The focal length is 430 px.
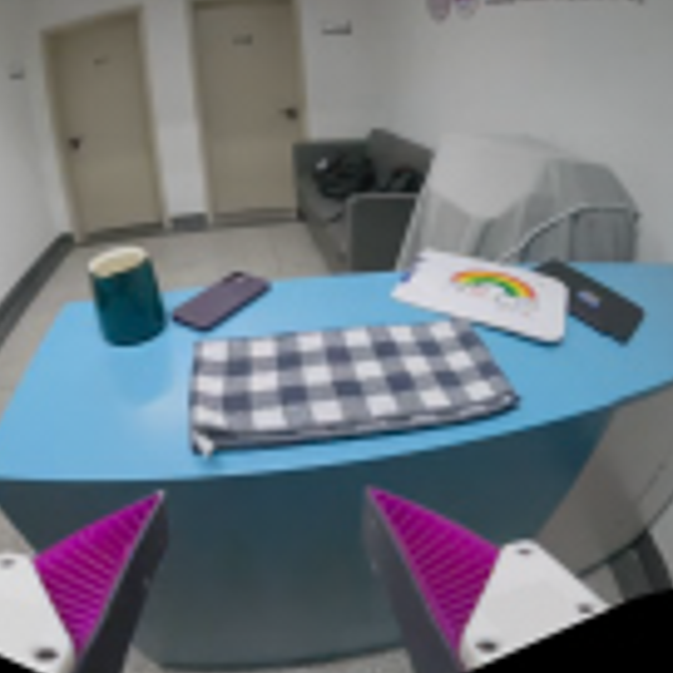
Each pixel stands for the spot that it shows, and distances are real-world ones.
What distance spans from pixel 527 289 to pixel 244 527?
58.7 cm

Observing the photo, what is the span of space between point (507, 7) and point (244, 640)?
257.7 centimetres

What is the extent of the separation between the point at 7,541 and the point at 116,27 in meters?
3.88

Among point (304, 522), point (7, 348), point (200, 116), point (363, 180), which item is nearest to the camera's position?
point (304, 522)

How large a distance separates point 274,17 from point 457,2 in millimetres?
1879

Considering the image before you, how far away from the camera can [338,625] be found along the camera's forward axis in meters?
0.73

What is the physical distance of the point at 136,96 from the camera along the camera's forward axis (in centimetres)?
306.9

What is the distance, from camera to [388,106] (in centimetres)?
322.8

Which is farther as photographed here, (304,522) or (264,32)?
(264,32)

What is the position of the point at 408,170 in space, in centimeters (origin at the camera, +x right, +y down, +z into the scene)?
(47.2, -100.2, 250.6)

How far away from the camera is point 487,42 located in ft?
5.85

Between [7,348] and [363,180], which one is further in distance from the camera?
[363,180]

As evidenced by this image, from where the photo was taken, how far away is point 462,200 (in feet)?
3.81

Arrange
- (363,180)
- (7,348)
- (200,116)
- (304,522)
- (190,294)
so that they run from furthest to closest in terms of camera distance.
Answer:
(200,116), (363,180), (7,348), (190,294), (304,522)

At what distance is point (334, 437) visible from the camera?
44.3cm

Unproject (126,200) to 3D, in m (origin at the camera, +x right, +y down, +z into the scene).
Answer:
(-1.898, -1.276, 3.524)

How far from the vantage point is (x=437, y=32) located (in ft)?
7.19

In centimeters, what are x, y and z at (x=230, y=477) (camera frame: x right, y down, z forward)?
(-10.0, 13.9, 40.2)

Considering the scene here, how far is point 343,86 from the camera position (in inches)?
132.57

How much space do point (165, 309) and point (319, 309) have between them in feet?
0.81

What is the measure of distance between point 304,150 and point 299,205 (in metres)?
0.51

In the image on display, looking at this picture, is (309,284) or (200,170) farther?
(200,170)

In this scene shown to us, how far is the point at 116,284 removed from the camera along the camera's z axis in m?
0.52
